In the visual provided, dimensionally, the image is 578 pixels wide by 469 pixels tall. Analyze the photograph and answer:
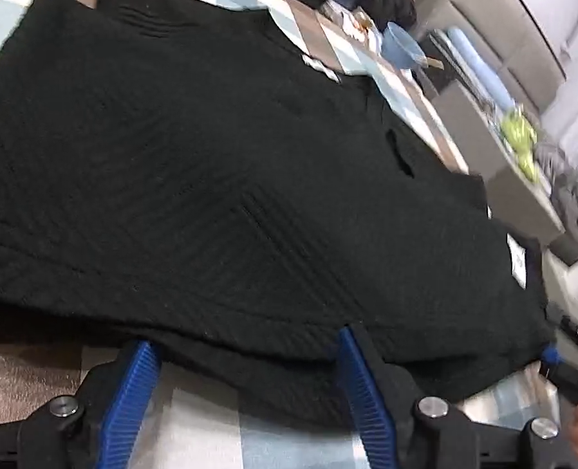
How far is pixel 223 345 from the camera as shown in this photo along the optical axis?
14.0 cm

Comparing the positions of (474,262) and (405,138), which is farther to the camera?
(405,138)

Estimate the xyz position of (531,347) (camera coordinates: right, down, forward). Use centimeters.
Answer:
(24.3, 11.0, 32.9)

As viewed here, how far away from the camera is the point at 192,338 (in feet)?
0.44

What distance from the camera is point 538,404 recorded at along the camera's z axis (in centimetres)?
36.6

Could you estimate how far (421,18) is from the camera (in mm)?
2534

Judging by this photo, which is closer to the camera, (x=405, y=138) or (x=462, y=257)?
(x=462, y=257)

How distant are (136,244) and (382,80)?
22.96 inches

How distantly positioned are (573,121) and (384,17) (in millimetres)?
3288

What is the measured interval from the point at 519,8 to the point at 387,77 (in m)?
3.03

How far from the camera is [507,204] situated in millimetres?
915

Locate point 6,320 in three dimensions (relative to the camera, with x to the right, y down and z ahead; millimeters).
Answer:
(-95, 30, 108)

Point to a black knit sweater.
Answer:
(197,183)

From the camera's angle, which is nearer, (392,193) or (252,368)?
(252,368)

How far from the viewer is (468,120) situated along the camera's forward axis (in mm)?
993

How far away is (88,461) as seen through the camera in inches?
2.30

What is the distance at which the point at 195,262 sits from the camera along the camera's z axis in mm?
147

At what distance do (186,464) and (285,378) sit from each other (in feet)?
0.17
